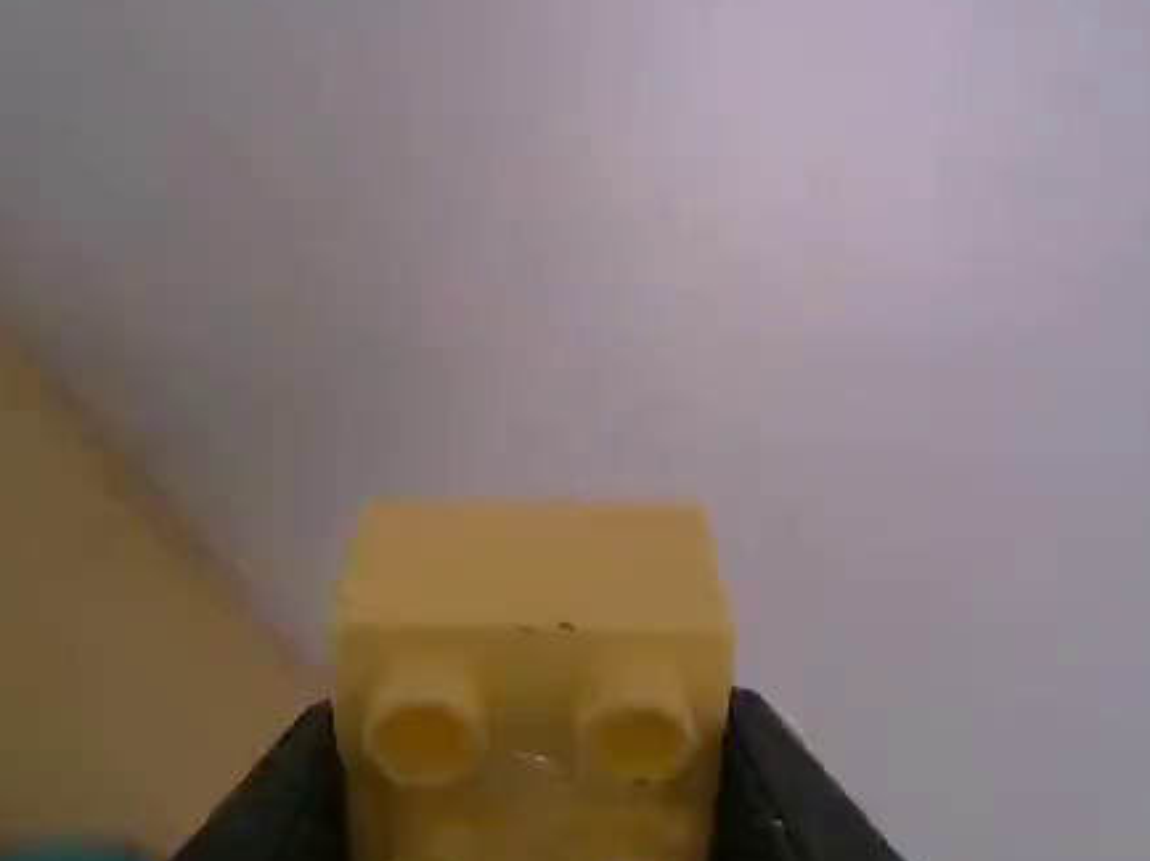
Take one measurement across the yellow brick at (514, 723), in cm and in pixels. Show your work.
Real size ≈ 3.1 cm
Edge pixels: (338, 720), (725, 727)
Size in pixels = sqrt((725 - 338)^2 + (727 - 720)^2) = 387 px
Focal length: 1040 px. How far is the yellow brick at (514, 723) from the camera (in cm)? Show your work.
Distance from the camera = focal length * real size / size in pixels = 1040 * 3.1 / 387 = 8.3 cm
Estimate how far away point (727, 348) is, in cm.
19.0
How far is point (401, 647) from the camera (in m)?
0.082
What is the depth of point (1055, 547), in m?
0.206
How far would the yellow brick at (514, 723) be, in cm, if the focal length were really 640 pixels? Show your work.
Distance from the camera = focal length * real size / size in pixels = 640 * 3.1 / 387 = 5.1 cm
